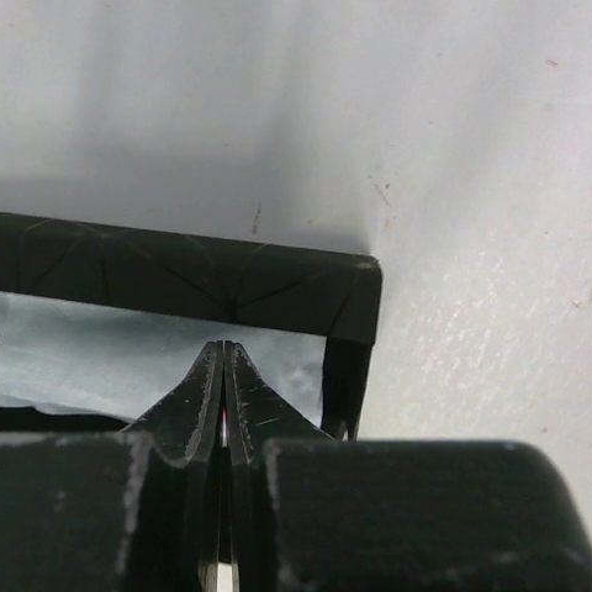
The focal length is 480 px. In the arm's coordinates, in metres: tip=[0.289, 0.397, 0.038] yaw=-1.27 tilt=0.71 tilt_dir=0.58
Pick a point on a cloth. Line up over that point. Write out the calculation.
Cloth: at (99, 352)
Spot straight below the gripper: (235, 338)
Error right in the image ≈ -0.045 m
Error up in the image ≈ -0.005 m
Image right, in the arm's axes = (cos(yaw), sin(yaw)) = (cos(-1.27), sin(-1.27)) = (0.296, -0.955)
Image up, in the arm's axes = (-sin(yaw), cos(yaw)) = (0.955, 0.296)
Move = error right × image right + error up × image up = -0.045 × (0.296, -0.955) + (-0.005) × (0.955, 0.296) = (-0.018, 0.041) m
New position = tip + move = (0.289, 0.397) + (-0.018, 0.041) = (0.271, 0.438) m
Length of the move = √((-0.018)² + 0.041²) = 0.045 m
Already lined up (within 0.02 m)? 0.045 ≥ 0.02, so no
